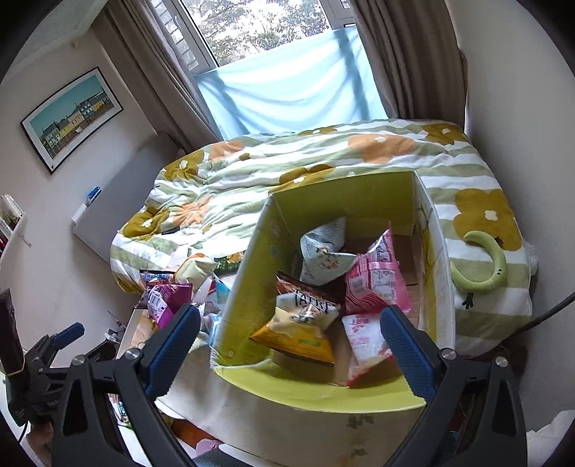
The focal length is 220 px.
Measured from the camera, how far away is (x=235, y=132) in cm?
161.6

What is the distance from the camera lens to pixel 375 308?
266mm

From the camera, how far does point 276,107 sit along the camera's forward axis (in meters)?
1.38

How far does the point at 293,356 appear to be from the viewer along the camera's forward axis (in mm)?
279

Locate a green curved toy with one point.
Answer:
(499,262)

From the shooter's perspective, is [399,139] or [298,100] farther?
[298,100]

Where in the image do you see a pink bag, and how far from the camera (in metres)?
(373, 280), 0.262 metres

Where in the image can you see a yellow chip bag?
[298, 334]

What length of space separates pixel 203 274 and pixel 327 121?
4.573 feet

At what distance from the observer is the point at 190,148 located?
158.5 cm

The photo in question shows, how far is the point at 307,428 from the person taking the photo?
23.3 centimetres

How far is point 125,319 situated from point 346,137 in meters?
1.76

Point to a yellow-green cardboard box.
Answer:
(251, 272)

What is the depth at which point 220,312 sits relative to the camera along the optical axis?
0.983 feet

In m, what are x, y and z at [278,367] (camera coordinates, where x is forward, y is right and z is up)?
(0.302, -0.015, -0.187)

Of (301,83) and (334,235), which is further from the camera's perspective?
(301,83)

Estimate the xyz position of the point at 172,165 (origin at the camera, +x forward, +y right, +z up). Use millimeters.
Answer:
(1304, -804, 551)

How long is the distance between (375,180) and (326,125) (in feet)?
4.36

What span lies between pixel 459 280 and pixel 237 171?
3.520 ft

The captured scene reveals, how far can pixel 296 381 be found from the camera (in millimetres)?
264

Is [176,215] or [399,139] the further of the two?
[176,215]
